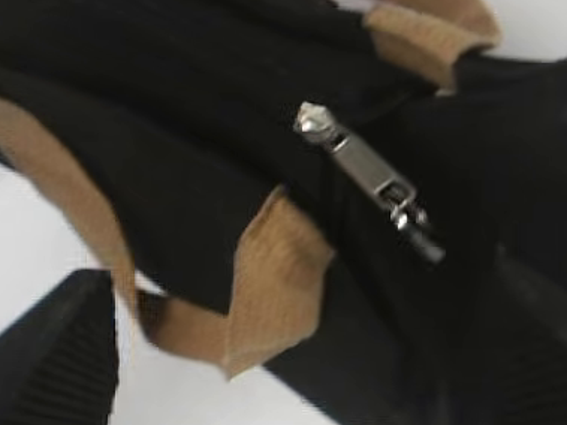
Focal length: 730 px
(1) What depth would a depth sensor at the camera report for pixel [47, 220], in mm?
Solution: roughly 424 mm
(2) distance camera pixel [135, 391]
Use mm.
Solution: roughly 390 mm
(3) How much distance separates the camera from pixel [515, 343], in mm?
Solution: roughly 104 mm
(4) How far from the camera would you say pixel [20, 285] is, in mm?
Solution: roughly 423 mm
